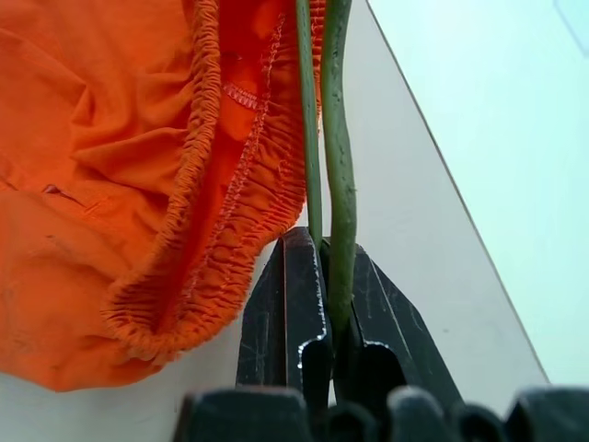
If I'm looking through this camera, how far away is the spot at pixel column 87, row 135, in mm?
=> 149 mm
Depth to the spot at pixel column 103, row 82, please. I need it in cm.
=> 15.7 cm
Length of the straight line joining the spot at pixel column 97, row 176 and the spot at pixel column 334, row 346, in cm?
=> 12.0 cm
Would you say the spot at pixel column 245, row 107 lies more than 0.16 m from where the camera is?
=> nope
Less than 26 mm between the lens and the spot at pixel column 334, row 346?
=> nope
